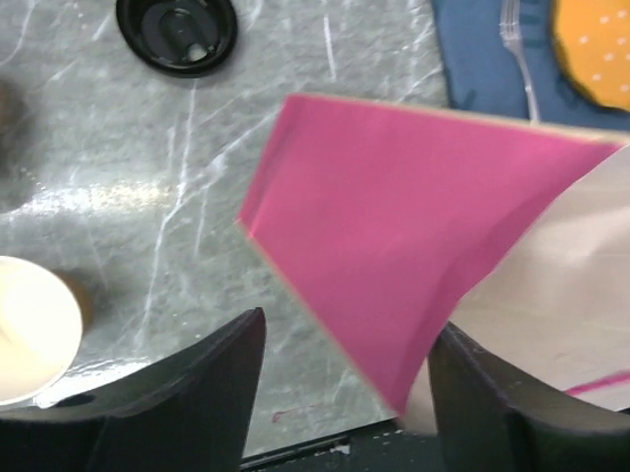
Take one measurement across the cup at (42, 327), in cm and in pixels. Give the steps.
Real span: about 7.5 cm
Edges: (42, 267), (42, 390)
Apparent span = 390 - 267 = 123 px
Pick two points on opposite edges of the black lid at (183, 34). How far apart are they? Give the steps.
Real span: about 8.4 cm
Edges: (123, 34), (237, 34)
Apparent span = 237 - 123 = 114 px
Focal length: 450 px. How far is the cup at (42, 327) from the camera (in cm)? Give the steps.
Depth = focal length * real span / apparent span = 450 * 7.5 / 123 = 27.4 cm
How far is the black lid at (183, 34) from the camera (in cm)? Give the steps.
Depth = focal length * real span / apparent span = 450 * 8.4 / 114 = 33.2 cm
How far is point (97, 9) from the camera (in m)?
0.346
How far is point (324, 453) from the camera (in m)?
0.424
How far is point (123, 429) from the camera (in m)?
0.062
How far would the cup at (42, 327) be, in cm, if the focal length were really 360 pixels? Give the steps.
Depth = focal length * real span / apparent span = 360 * 7.5 / 123 = 22.0 cm
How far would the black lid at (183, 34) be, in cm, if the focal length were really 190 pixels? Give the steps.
Depth = focal length * real span / apparent span = 190 * 8.4 / 114 = 14.0 cm
